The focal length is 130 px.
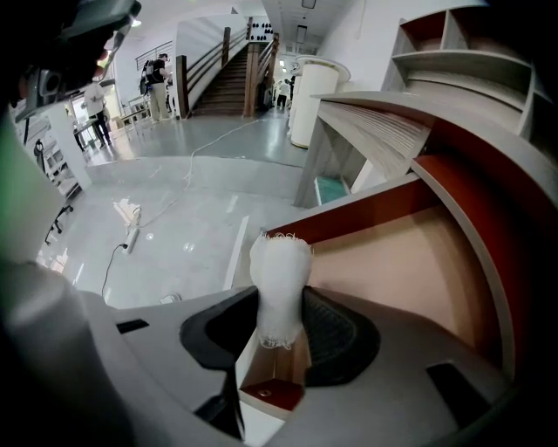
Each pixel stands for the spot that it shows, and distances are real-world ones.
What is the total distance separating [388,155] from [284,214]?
0.81m

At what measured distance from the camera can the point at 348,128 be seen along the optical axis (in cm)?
23.2

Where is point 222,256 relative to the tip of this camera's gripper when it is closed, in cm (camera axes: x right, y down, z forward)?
(-30.9, 12.9, 56.0)

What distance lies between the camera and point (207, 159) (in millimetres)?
804

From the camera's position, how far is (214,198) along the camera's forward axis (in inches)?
35.87

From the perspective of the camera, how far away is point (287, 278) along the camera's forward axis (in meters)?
0.09

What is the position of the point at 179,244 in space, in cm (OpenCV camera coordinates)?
(-59.2, 12.9, 64.8)

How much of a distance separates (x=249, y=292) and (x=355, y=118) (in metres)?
0.33

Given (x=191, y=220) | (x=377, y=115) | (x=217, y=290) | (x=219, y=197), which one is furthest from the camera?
(x=219, y=197)

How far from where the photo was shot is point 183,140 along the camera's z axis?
1025 mm

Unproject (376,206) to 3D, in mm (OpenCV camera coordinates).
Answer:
(100, -17, 120)

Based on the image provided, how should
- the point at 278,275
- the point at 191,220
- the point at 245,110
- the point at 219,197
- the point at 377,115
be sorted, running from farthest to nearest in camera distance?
the point at 245,110 > the point at 219,197 > the point at 191,220 > the point at 377,115 > the point at 278,275

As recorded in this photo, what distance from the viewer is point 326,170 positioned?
74.4 cm

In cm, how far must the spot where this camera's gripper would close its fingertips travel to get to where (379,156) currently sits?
20.5

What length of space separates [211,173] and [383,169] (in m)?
1.03

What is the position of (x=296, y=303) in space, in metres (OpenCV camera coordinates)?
(0.013, 0.065, 0.096)

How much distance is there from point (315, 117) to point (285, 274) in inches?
50.74

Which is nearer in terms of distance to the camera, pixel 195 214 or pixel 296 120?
pixel 195 214

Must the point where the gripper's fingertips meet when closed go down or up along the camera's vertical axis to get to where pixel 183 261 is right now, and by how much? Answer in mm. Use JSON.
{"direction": "down", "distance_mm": 156}

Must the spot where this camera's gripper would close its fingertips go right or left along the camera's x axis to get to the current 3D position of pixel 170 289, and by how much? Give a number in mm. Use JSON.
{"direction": "left", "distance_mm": 543}

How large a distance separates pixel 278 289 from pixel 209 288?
0.64 metres

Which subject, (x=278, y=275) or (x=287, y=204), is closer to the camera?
(x=278, y=275)

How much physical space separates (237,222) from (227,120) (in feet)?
6.33

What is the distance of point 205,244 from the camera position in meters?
0.68

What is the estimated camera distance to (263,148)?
3.255 ft

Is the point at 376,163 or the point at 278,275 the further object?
the point at 376,163

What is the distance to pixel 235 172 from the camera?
34.59 inches
